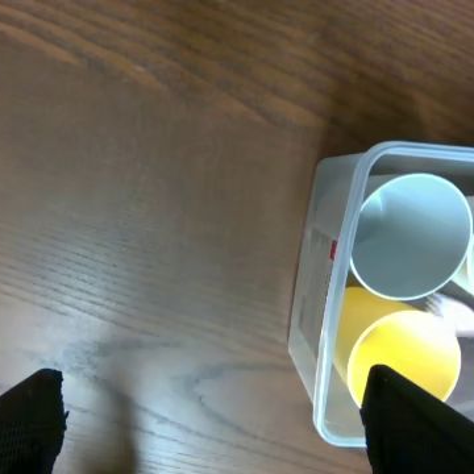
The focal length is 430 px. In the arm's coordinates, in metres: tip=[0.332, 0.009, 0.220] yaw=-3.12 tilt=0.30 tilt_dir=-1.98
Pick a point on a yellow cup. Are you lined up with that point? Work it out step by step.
Yellow cup: at (393, 336)
Where the gripper would land: (163, 225)
Gap right in the picture ≈ 0.143 m
Gap up in the picture ≈ -0.061 m
Picture right, in the arm's axes = (cos(yaw), sin(yaw)) = (cos(-3.12), sin(-3.12)) = (-1.000, -0.022)
Picture up, in the arm's axes = (-sin(yaw), cos(yaw)) = (0.022, -1.000)
Move = gap right × picture right + gap up × picture up = 0.143 × (-1.000, -0.022) + (-0.061) × (0.022, -1.000) = (-0.144, 0.058) m
Target = tip + move = (0.332, 0.009) + (-0.144, 0.058) = (0.188, 0.067) m
Distance to move = √((-0.144)² + 0.058²) = 0.155 m
Lined up (within 0.02 m)? 0.155 ≥ 0.02, so no
